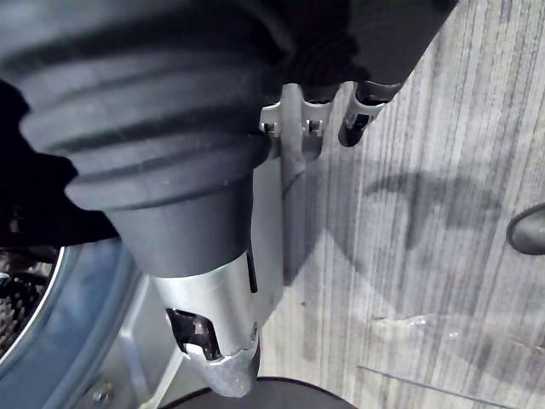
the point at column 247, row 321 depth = 7.7 centimetres.
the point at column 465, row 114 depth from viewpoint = 32.1 centimetres.
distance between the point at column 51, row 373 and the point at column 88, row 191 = 19.3 centimetres.
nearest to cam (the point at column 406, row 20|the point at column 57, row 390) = The point at column 406, row 20.
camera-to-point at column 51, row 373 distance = 17.0 centimetres.
